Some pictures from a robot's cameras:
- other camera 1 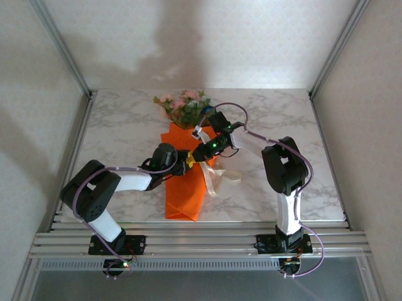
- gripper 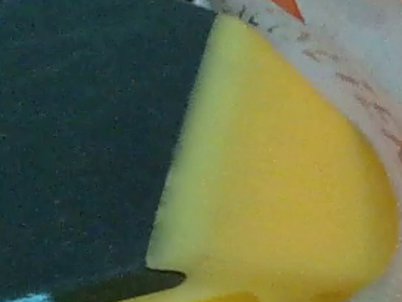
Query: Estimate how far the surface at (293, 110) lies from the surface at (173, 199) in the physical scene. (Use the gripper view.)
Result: 1.9 cm
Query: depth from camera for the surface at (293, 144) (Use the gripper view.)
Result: 6.6 cm
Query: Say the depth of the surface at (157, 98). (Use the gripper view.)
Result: 6.6 cm
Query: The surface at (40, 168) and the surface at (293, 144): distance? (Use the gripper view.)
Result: 2.8 cm
